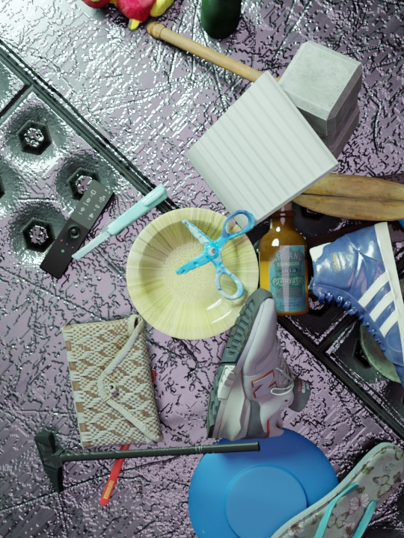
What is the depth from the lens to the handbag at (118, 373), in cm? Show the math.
Edge pixels: (102, 321), (121, 444)
Physical size parallel to the image plane ≈ 17.6 cm
Apparent size = √((121 - 102)² + (444 - 321)²) = 124 px
Focal length ≈ 690 px
Depth = focal length · physical size / apparent size = 690 · 17.6 / 124 = 97.9 cm
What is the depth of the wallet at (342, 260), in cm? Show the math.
Edge pixels: (352, 232), (351, 304)
Physical size parallel to the image plane ≈ 10.3 cm
Apparent size = √((352 - 351)² + (304 - 232)²) = 72 px
Depth = focal length · physical size / apparent size = 690 · 10.3 / 72 = 98.7 cm
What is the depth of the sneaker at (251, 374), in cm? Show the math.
Edge pixels: (266, 290), (217, 439)
Physical size parallel to the image plane ≈ 21.7 cm
Apparent size = √((266 - 217)² + (439 - 290)²) = 157 px
Depth = focal length · physical size / apparent size = 690 · 21.7 / 157 = 95.4 cm
